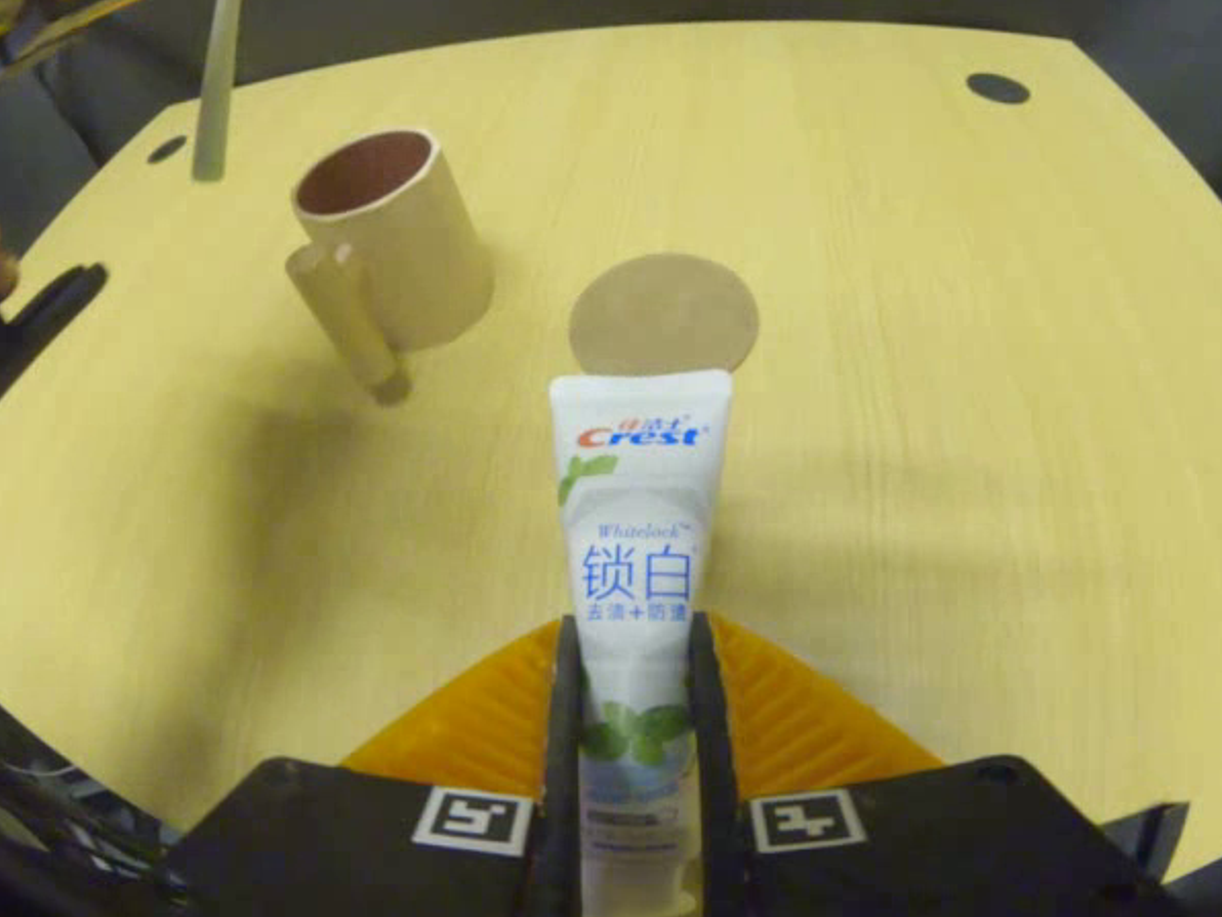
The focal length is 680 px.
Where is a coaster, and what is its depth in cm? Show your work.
Pixel: (669, 306)
Edges: (573, 314), (757, 314)
Apparent span = 757 - 573 = 184 px
Physical span ≈ 9.4 cm
Depth = focal length × physical span / apparent span = 680 × 9.4 / 184 = 34.7 cm
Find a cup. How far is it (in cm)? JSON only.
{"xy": [394, 261], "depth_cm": 30.0}
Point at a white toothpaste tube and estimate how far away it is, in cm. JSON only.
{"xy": [650, 552], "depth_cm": 14.4}
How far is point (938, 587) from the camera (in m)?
0.23
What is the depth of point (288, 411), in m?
0.34
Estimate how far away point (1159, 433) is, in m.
0.25
